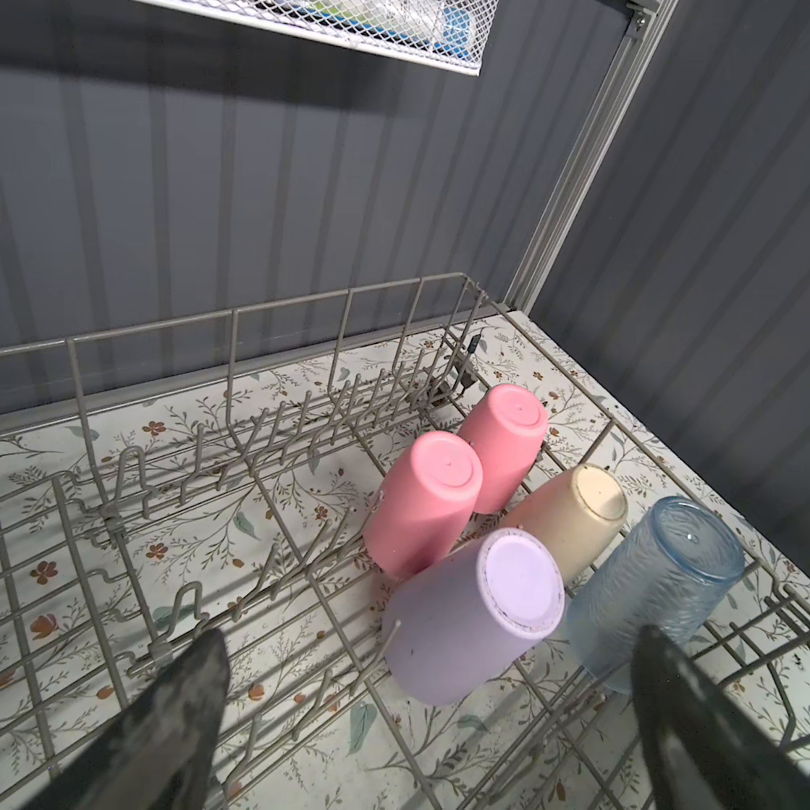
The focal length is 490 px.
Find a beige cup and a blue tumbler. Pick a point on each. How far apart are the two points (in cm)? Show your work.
Beige cup: pixel (570, 512), depth ≈ 38.1 cm
Blue tumbler: pixel (667, 576), depth ≈ 32.9 cm
Offset across the image ≈ 5.7 cm
Depth offset = 38.1 - 32.9 = 5.2 cm
Distance = √(offset across the image² + depth offset²) = √(5.7² + 5.2²) = 7.7 cm
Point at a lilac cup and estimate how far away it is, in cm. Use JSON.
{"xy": [479, 606], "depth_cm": 27.5}
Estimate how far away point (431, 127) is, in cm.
56.0
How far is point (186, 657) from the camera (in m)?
0.082
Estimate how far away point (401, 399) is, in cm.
59.8
